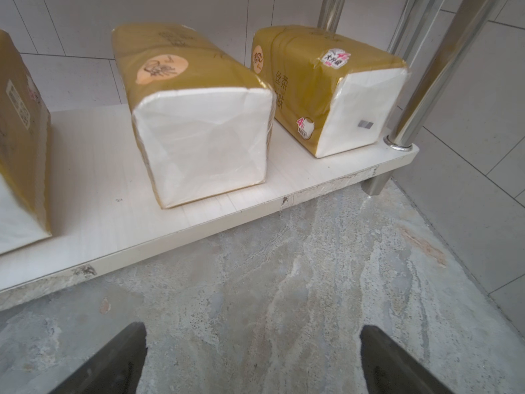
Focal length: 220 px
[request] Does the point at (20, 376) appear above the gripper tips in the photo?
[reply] no
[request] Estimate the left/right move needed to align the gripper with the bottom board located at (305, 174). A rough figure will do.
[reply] right by 47 mm
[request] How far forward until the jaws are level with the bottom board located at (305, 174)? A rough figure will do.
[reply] 131 mm
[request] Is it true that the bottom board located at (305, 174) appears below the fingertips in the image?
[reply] no
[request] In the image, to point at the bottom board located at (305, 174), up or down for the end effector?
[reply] up
